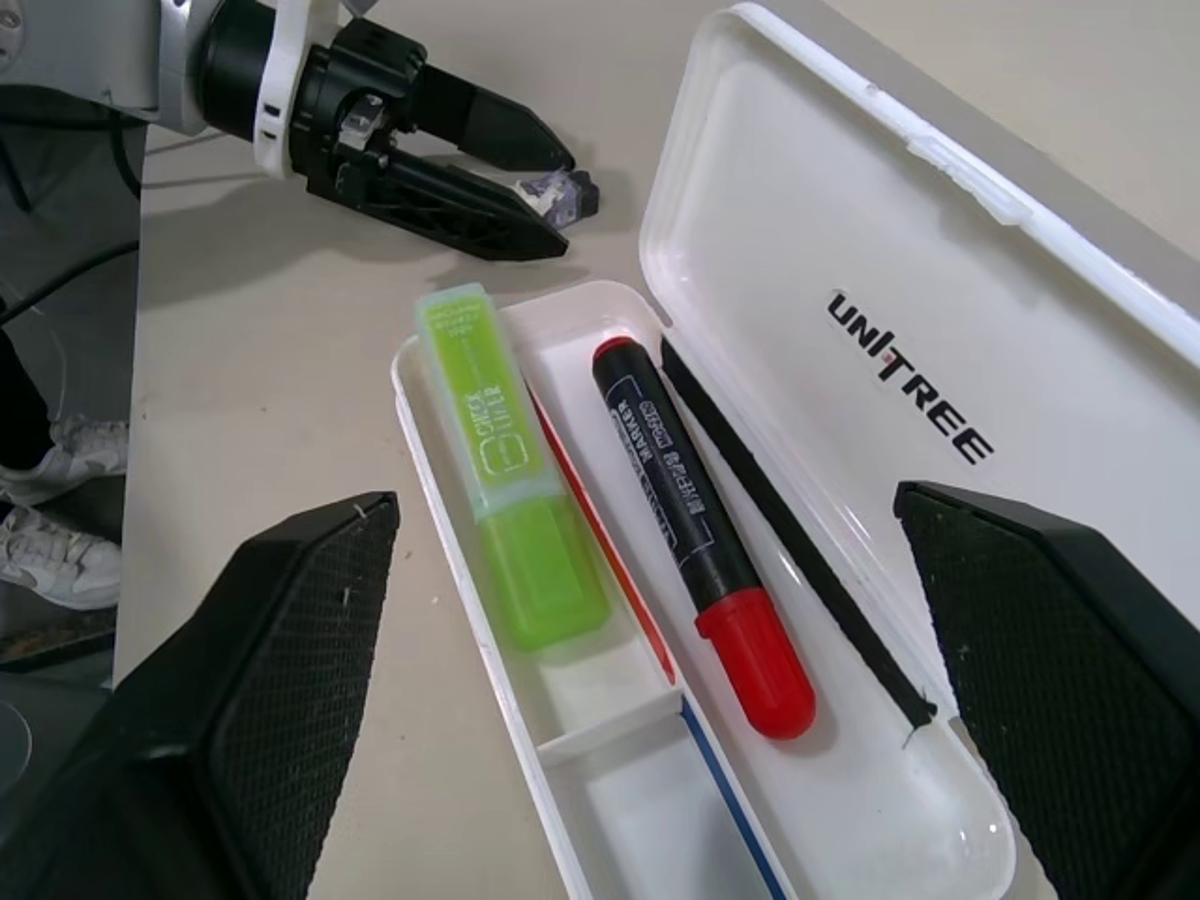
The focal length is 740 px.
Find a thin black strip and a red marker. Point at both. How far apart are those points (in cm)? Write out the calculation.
Thin black strip: pixel (788, 546), depth ≈ 20.3 cm
Red marker: pixel (696, 546), depth ≈ 19.2 cm
Difference across the image ≈ 2.7 cm
Depth difference = 20.3 - 19.2 = 1.1 cm
Distance = sqrt(difference across the image^2 + depth difference^2) = sqrt(2.7^2 + 1.1^2) = 2.9 cm
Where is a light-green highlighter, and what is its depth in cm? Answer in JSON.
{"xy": [507, 469], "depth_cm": 20.3}
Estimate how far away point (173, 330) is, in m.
0.28
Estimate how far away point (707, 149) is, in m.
0.23
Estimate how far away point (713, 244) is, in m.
0.23
